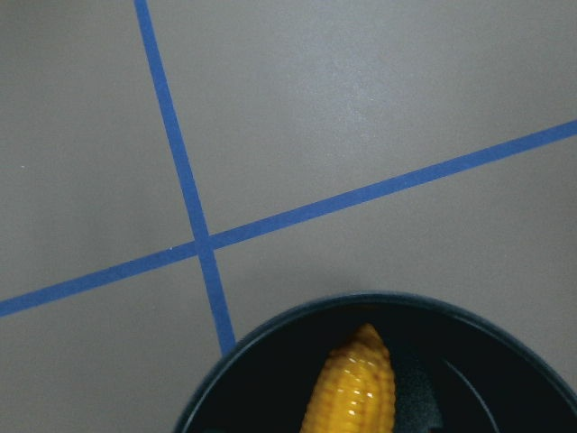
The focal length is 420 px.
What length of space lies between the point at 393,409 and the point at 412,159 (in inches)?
6.14

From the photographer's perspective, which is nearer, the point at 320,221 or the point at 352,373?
the point at 352,373

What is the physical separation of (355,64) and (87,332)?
257 mm

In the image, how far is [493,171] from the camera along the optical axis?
0.27 meters

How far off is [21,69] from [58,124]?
63mm

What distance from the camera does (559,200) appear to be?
10.41 inches

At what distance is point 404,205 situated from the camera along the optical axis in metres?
0.27

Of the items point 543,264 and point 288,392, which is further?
point 543,264

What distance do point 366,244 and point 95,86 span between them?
0.763ft

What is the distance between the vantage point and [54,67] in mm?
321

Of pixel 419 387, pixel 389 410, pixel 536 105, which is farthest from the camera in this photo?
pixel 536 105

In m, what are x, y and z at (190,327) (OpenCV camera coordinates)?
(-0.060, 0.069, 0.255)

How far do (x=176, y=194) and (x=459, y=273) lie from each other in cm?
19.0

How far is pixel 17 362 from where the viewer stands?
0.836 feet

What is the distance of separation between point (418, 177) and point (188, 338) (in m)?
0.18

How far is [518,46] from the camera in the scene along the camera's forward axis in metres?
0.30

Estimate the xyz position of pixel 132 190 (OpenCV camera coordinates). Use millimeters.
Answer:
(-108, -17, 286)

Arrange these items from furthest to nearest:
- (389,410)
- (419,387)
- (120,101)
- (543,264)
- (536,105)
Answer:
(120,101) → (536,105) → (543,264) → (419,387) → (389,410)

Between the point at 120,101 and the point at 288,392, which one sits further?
the point at 120,101

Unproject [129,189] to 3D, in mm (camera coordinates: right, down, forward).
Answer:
(-110, -17, 286)

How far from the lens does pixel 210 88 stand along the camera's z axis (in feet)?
1.01

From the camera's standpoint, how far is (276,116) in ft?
0.97

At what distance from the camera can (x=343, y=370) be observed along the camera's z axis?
8.00 inches
